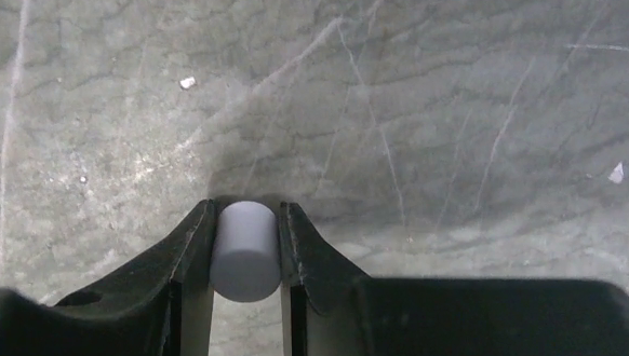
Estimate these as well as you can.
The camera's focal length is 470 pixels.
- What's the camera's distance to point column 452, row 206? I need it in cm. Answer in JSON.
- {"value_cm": 15.6}
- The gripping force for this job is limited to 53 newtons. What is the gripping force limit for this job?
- The gripping force limit is 53 newtons.
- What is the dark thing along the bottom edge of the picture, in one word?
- Gripper
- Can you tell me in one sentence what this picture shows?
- A smooth pale grey rounded object sits between two dark gripper fingers, above a grey, veined surface that looks like marble or stone.
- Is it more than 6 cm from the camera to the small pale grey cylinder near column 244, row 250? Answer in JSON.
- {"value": true}
